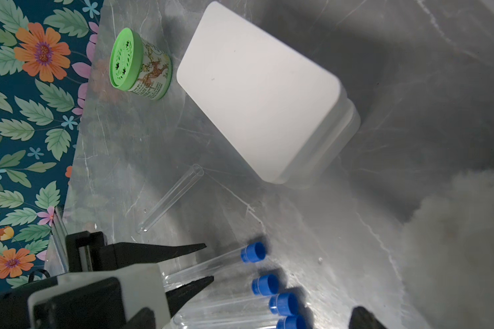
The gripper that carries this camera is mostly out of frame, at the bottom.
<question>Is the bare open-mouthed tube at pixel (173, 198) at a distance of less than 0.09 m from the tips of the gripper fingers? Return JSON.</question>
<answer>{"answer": false}</answer>
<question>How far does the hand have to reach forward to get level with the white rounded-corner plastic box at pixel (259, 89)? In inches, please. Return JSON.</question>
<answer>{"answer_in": 3.6}</answer>
